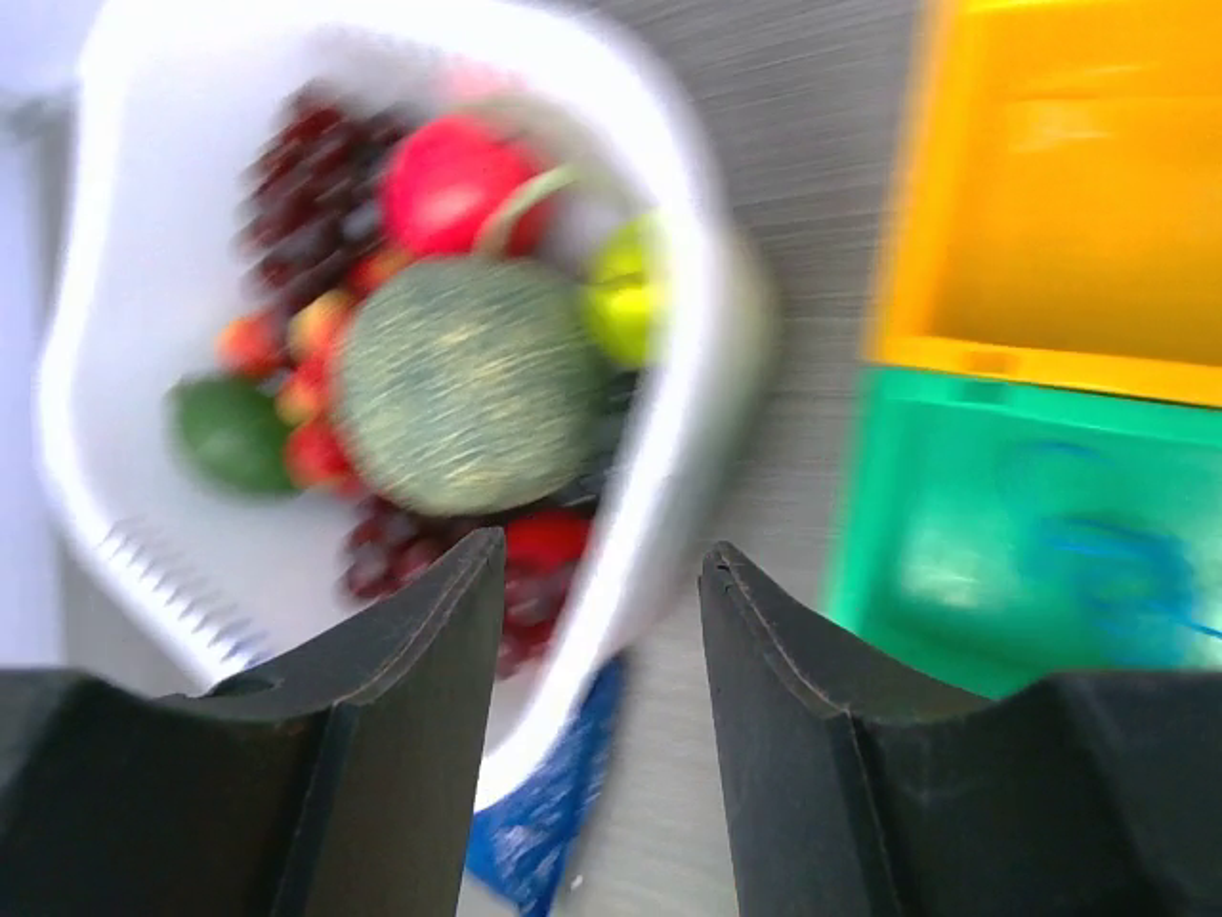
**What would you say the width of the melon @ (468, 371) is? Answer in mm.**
112 millimeters

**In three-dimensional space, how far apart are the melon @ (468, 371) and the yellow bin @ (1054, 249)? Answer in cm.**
23.1 centimeters

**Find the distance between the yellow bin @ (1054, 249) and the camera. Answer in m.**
0.285 meters

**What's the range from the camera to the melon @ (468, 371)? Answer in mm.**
292 millimeters

